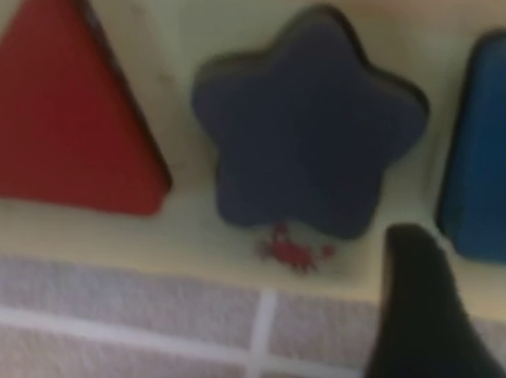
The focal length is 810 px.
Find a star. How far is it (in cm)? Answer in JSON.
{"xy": [305, 127], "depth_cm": 11.8}
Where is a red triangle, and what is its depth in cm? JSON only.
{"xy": [48, 111], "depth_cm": 11.9}
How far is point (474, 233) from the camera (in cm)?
12.4
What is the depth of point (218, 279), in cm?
13.6
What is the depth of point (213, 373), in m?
0.144
